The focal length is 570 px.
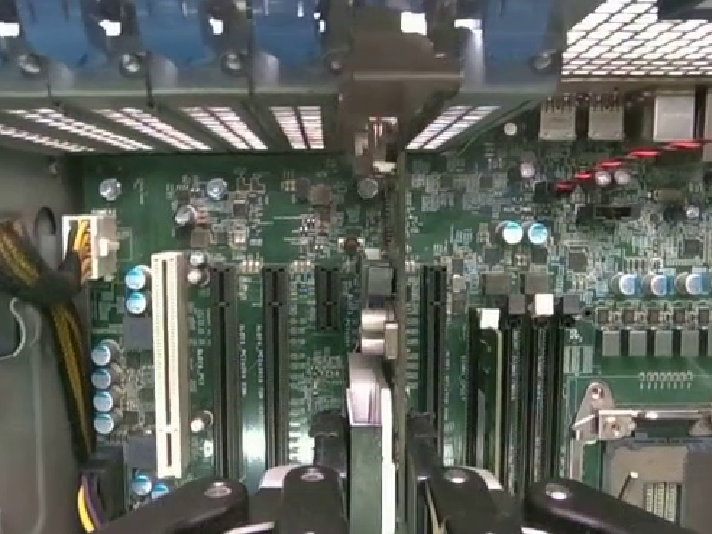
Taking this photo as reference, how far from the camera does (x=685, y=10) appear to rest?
0.314 feet

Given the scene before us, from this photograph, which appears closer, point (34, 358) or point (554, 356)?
point (34, 358)

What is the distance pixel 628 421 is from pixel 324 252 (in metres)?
0.14

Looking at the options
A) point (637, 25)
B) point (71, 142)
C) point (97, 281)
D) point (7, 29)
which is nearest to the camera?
point (7, 29)

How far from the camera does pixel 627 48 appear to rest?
0.15 meters

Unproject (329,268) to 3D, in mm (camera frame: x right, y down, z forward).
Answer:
(-10, 0, 222)

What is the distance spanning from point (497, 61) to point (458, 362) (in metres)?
0.14

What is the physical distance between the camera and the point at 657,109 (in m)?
0.20

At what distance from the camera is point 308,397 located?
0.23 meters

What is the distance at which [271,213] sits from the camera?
0.22 meters

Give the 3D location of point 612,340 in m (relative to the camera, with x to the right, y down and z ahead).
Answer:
(0.100, 0.029, 0.225)

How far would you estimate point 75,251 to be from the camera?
18.5cm

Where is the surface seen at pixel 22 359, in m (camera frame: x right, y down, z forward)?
(-0.113, 0.031, 0.188)

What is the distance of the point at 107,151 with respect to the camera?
206mm

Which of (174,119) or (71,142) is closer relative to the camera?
(174,119)

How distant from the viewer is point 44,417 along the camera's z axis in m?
0.20

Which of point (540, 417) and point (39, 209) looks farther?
point (540, 417)

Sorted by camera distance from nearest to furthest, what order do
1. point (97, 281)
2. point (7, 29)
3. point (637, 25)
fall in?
point (7, 29)
point (637, 25)
point (97, 281)

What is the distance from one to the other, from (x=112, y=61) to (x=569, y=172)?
17.5cm

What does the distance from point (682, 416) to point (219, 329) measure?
7.30 inches

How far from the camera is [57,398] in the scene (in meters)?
0.21

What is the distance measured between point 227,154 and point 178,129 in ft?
0.21

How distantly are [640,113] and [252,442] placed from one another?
7.52 inches
